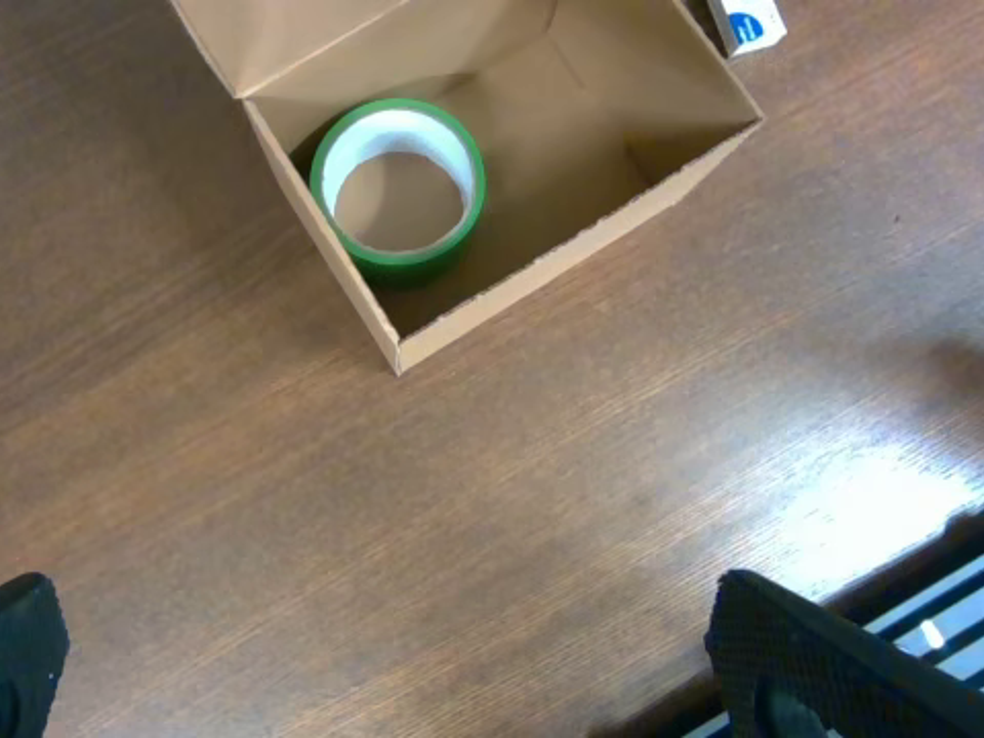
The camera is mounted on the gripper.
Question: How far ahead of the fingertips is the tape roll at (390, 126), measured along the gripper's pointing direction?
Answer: 31.0 cm.

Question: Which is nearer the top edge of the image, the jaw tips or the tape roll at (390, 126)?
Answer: The tape roll at (390, 126).

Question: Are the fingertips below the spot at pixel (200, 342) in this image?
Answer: Yes.

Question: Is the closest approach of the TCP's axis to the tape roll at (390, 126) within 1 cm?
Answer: No.

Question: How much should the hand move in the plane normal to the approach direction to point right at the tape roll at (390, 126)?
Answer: Left by 0.3 cm, up by 3.3 cm.

